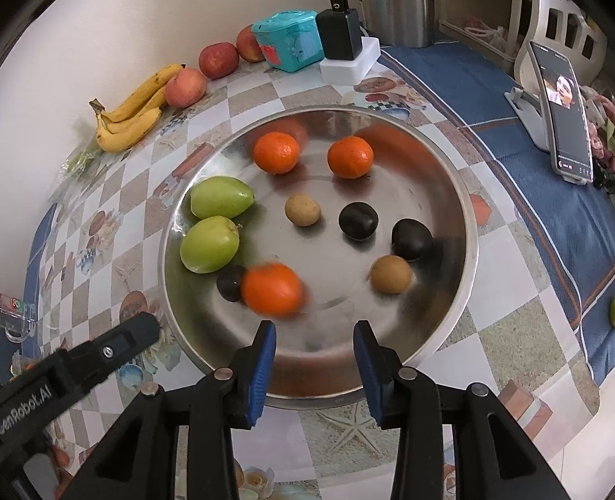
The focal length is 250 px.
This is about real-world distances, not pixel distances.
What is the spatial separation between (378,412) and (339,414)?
0.278ft

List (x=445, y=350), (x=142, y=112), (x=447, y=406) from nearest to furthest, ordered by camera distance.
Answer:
(x=447, y=406) < (x=445, y=350) < (x=142, y=112)

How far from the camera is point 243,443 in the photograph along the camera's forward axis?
0.444ft

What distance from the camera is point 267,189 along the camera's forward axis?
0.21 metres

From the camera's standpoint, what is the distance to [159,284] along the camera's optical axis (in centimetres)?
16.6

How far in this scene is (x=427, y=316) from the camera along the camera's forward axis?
0.13m

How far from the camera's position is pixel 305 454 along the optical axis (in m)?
0.12

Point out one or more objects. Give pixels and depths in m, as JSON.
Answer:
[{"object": "tray", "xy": [459, 187], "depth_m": 0.138}, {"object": "orange", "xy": [272, 289], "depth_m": 0.151}]

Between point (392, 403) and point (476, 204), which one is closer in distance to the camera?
point (392, 403)

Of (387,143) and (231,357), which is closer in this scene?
(231,357)

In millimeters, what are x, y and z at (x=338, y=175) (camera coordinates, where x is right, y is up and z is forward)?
(24, 59, 189)

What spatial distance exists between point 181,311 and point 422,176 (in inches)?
8.07

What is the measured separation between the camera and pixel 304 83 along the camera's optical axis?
0.27m

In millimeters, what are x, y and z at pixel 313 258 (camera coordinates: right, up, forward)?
(4, -6, 180)

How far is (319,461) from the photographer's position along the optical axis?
0.12 metres

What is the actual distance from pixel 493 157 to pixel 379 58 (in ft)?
0.74

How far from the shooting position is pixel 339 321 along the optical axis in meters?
0.16

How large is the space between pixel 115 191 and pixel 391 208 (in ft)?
1.26
